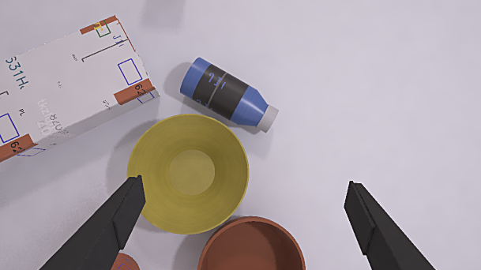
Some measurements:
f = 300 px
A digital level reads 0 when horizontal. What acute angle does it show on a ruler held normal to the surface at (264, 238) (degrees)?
90
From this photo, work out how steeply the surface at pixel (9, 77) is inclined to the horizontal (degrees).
0
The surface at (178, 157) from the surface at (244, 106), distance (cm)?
9.4
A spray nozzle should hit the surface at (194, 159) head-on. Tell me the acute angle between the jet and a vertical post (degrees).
0
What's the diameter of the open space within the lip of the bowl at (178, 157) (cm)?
11.5
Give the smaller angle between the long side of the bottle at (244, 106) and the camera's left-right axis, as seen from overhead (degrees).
29
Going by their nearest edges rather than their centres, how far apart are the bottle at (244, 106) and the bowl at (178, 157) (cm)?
1.8
